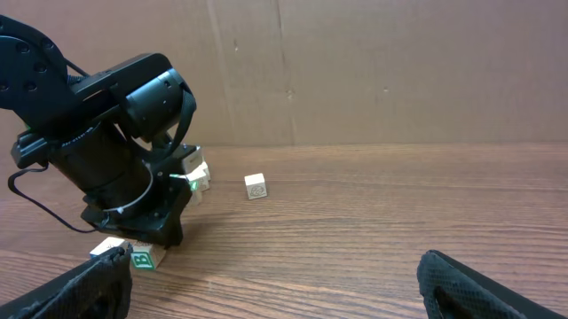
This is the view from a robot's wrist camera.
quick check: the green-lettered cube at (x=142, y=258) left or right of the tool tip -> left
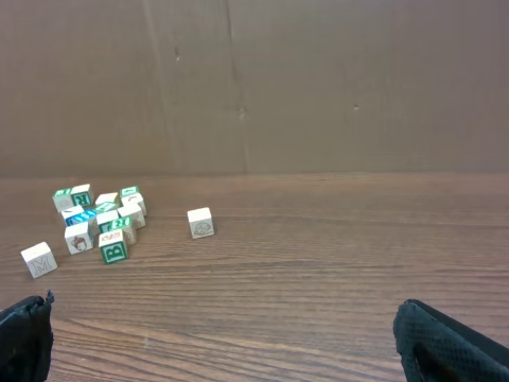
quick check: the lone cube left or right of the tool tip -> left
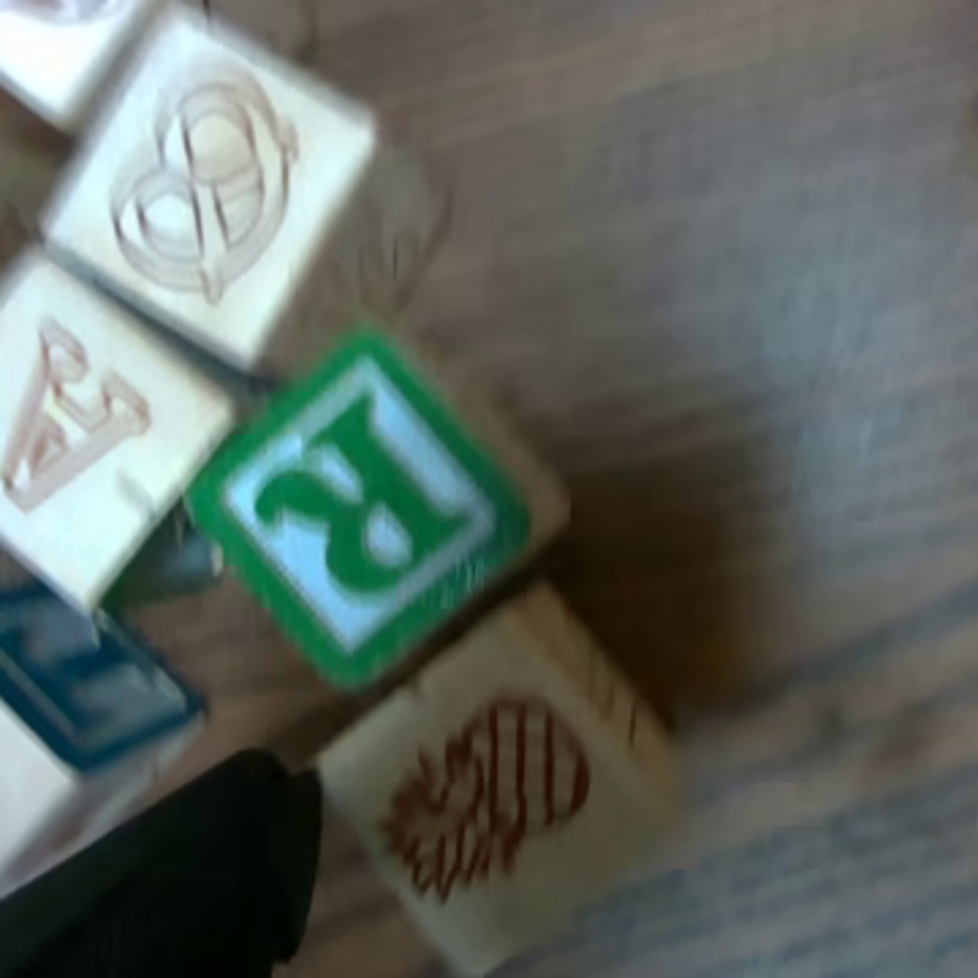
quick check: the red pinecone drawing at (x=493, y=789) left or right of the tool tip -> left
